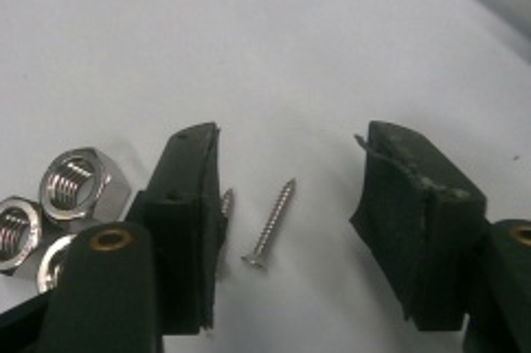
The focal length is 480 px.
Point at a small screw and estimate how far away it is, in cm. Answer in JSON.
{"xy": [257, 255], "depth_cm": 11.6}
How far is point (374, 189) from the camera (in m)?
0.09
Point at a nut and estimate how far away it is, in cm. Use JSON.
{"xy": [86, 187], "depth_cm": 13.6}
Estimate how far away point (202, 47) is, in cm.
14.5
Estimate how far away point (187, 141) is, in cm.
9.6
